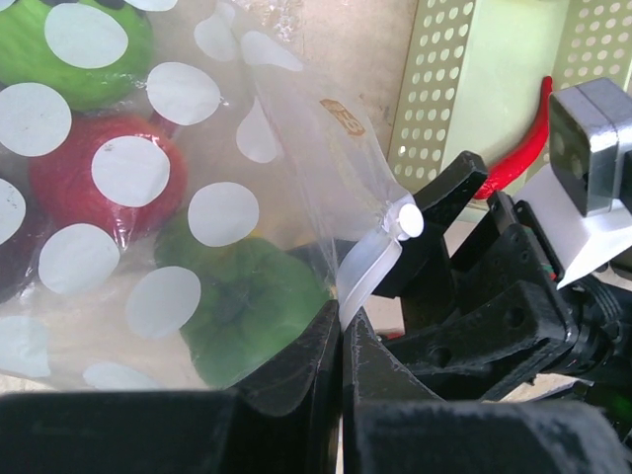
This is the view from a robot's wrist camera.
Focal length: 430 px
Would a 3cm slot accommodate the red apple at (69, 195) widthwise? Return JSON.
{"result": false}
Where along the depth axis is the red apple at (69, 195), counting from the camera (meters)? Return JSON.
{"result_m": 0.140}
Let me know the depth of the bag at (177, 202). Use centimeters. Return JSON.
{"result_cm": 15.1}
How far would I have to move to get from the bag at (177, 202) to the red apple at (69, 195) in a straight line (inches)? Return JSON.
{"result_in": 1.3}
